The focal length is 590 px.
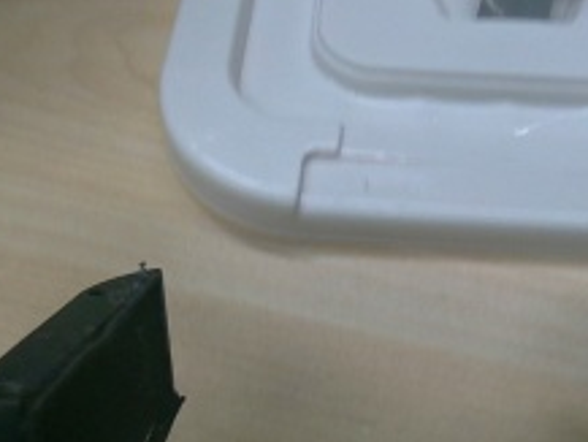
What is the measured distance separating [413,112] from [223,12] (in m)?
0.055

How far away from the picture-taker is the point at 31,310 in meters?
0.132

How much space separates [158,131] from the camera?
0.154 meters

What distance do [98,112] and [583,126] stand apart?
0.397 feet

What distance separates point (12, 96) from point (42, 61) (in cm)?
1.3

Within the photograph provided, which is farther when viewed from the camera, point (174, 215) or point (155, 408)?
point (174, 215)

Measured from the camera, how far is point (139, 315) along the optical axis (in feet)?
0.264

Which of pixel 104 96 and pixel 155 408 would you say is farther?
pixel 104 96

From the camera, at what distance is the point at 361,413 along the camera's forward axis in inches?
4.37

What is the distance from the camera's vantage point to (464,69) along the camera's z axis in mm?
139

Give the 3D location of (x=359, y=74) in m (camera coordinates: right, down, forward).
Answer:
(0.016, -0.035, 0.143)

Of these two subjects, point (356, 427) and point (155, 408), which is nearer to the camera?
point (155, 408)

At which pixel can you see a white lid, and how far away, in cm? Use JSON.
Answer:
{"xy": [524, 188], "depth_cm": 12.0}

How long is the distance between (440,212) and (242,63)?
0.065 metres

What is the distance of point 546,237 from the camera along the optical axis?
0.118 m

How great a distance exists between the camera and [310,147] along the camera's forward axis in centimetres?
13.0

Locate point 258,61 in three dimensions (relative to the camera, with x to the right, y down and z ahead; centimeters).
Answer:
(-0.8, -4.0, 15.3)

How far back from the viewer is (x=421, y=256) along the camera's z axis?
12.7cm
